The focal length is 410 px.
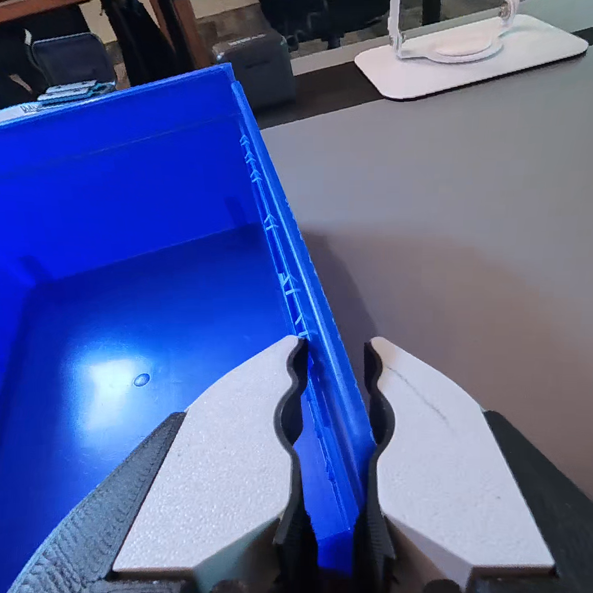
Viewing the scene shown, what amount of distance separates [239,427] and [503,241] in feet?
0.814

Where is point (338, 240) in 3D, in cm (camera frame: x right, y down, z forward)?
(3.3, -3.7, 31.3)

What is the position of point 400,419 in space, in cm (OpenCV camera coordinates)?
(2.3, 2.8, 8.6)

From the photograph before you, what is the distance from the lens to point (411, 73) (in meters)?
0.501

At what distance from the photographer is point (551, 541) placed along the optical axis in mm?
56

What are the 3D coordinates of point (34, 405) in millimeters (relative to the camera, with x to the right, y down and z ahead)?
(-155, 69, 256)

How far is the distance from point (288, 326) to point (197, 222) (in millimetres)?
133

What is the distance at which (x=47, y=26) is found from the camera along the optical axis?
5.091 feet

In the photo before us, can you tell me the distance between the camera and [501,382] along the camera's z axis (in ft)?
0.643

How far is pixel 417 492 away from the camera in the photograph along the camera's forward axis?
0.067m

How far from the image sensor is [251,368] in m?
0.109

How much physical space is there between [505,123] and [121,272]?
1.159 ft

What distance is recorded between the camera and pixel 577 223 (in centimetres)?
27.1

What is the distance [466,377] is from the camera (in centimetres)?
20.3

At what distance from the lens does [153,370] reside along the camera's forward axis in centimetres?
25.7
